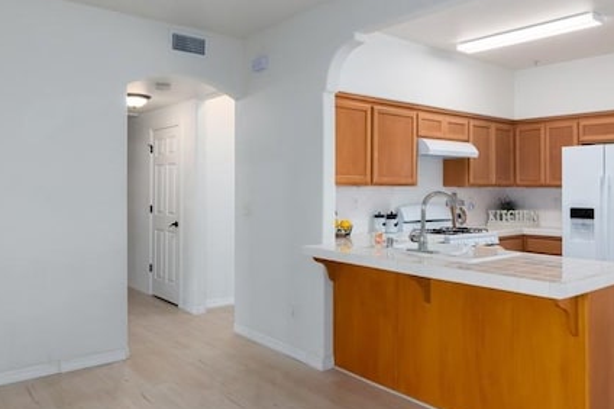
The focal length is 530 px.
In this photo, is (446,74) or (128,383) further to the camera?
(446,74)

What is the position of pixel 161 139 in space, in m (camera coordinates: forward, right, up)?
(6.48, -1.75, 0.78)

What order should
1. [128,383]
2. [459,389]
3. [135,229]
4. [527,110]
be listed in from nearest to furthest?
1. [459,389]
2. [128,383]
3. [527,110]
4. [135,229]

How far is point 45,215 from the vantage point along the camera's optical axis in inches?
153

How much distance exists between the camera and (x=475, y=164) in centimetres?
552

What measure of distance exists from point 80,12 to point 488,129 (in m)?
4.09

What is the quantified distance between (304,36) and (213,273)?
10.0 feet

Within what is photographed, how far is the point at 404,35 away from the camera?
4.69m

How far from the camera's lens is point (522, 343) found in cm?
266

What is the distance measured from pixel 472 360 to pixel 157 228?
4599 mm

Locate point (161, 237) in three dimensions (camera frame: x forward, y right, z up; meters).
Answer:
(6.46, -1.73, -0.39)

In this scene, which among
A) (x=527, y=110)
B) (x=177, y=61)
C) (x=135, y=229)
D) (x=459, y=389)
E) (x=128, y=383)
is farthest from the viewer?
(x=135, y=229)

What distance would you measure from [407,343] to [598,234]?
2454 millimetres

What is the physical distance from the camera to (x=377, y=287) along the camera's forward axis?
3570 millimetres

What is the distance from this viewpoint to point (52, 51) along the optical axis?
3.88m

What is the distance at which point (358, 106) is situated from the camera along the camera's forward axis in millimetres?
4452

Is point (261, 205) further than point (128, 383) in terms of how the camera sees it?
Yes

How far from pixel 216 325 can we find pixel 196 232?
1.11 m

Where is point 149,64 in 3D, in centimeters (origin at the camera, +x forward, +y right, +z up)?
(430, -125, 112)

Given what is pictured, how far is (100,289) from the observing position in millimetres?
4132

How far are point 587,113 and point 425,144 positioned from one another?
1880mm

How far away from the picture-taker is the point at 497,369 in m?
2.78

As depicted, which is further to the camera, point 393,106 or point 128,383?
point 393,106
